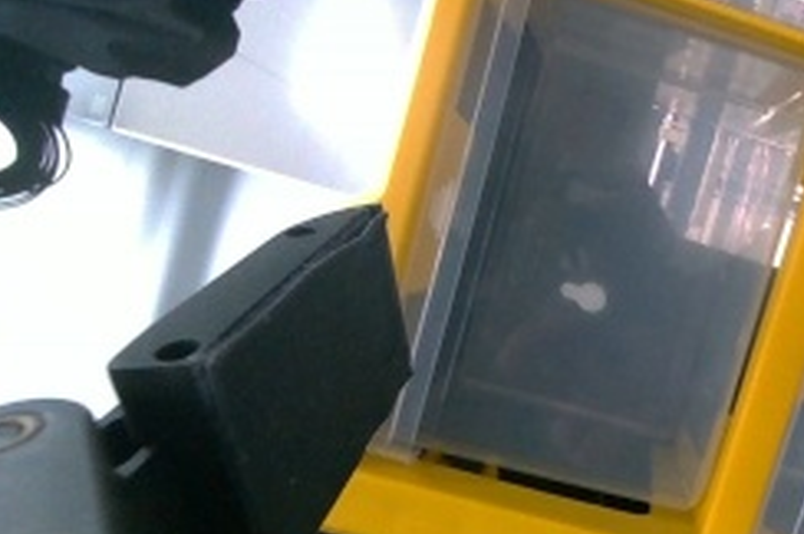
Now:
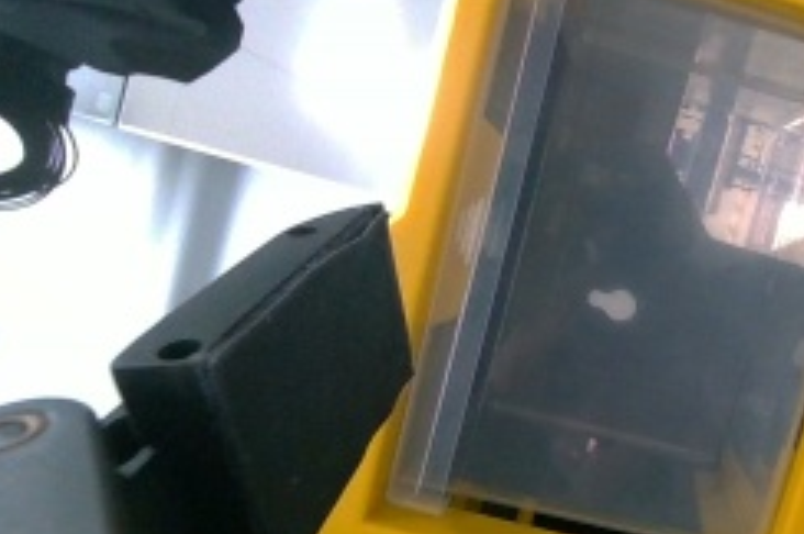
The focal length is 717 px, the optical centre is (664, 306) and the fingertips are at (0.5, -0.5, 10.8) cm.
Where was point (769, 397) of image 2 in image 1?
[712, 376]
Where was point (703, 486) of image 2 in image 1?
[657, 456]
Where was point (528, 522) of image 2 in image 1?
[494, 476]
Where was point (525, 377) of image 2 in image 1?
[497, 357]
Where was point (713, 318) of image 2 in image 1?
[666, 303]
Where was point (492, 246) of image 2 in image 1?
[460, 221]
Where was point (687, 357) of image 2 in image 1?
[643, 339]
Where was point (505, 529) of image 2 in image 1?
[472, 479]
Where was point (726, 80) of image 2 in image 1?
[679, 86]
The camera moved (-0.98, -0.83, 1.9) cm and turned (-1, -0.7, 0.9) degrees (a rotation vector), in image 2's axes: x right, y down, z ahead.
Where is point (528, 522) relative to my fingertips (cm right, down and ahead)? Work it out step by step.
Match in image 1: (494, 476)
Lens distortion: small
With the camera's turn undone = (494, 476) rotated by (1, 0.7, -0.9) degrees = (506, 465)
Shift in y = 465 - 522 = -57 px
Pixels from centre = 465 - 306 = 159 px
Depth = (focal length * move down - pixels from centre * move ahead) / shift = (717 * (-0.83) - 159 * 1.9) / (-57) = (-595.11 - 302.1) / (-57) = -897.21 / (-57) = 15.7 cm
Right of the camera = (x - centre x) * depth / focal length = (528 - 664) * 15.7 / 717 = -3.0 cm
Down from the camera = (y - centre y) * depth / focal length = (522 - 306) * 15.7 / 717 = 4.7 cm
From the fingertips = (right, down, depth) - fingertips = (-3.0, 4.7, 15.7) - (0.5, -0.5, 10.8) = (-3.5, 5.2, 4.9) cm
Would closing now pinch that exact spot? no
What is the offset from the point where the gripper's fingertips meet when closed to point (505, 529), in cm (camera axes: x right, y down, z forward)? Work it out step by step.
Match in image 1: (472, 479)
Lens distortion: small
With the camera's turn undone = (472, 479) rotated by (1, 0.7, -0.9) degrees = (485, 468)
Shift in y = 468 - 529 = -61 px
Pixels from centre = 468 - 306 = 162 px
Depth = (focal length * move down - pixels from centre * move ahead) / shift = (717 * (-0.83) - 162 * 1.9) / (-61) = (-595.11 - 307.8) / (-61) = -902.91 / (-61) = 14.8 cm
Right of the camera = (x - centre x) * depth / focal length = (505 - 664) * 14.8 / 717 = -3.3 cm
Down from the camera = (y - centre y) * depth / focal length = (529 - 306) * 14.8 / 717 = 4.6 cm
From the fingertips = (right, down, depth) - fingertips = (-3.3, 4.6, 14.8) - (0.5, -0.5, 10.8) = (-3.8, 5.1, 4.0) cm
Would closing now pinch that exact spot? no
